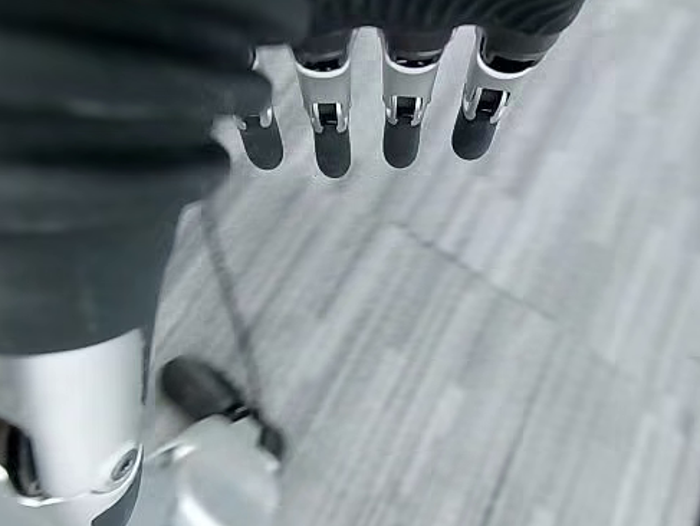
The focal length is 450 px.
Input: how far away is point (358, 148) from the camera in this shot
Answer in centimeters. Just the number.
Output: 73.4
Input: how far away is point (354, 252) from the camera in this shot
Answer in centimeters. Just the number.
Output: 68.9
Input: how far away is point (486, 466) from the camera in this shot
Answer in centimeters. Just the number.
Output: 66.1
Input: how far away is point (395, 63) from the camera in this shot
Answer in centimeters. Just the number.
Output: 14.8
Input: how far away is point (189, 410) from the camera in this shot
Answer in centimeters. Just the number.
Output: 57.7
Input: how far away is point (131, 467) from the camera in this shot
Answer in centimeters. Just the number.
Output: 9.4
